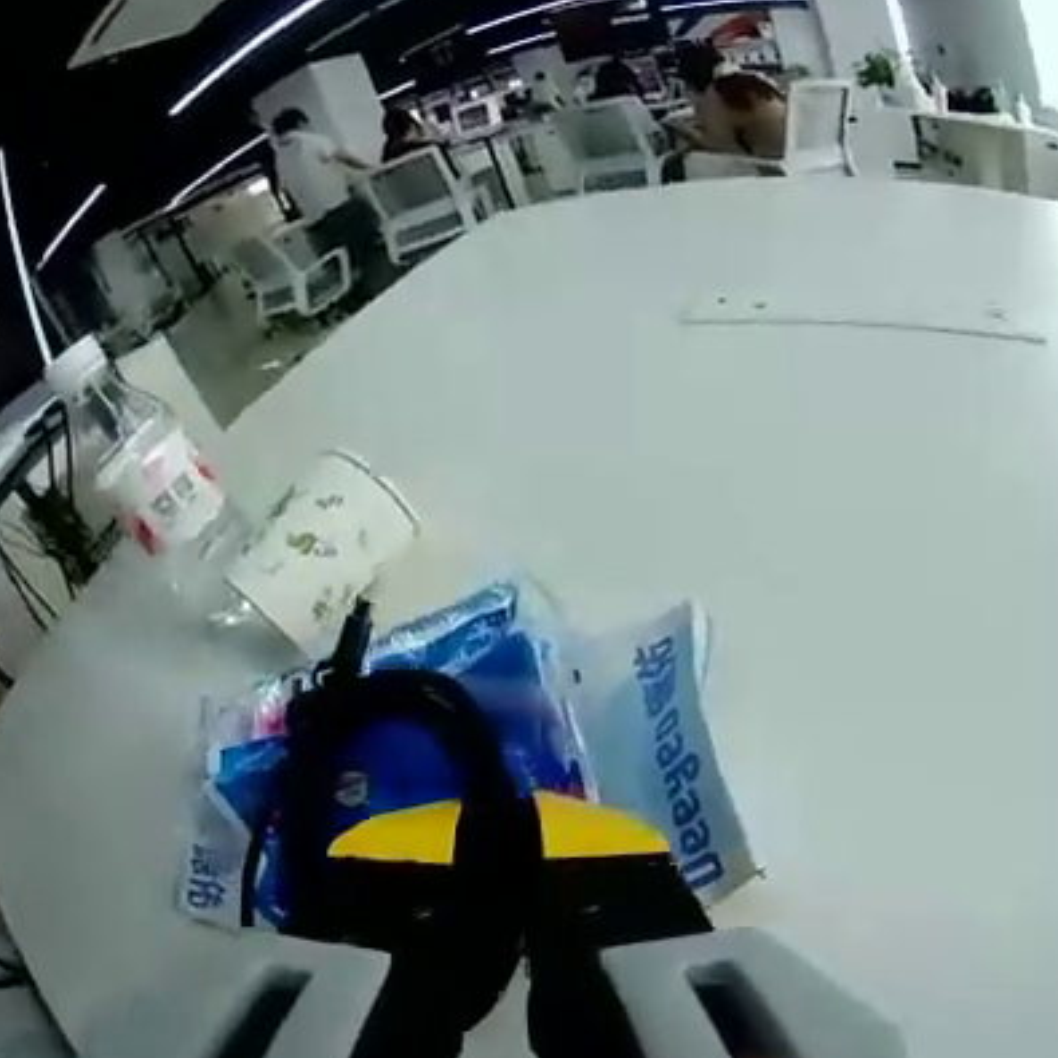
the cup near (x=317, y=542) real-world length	83 mm
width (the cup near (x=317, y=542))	55 mm
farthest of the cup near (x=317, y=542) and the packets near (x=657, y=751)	the cup
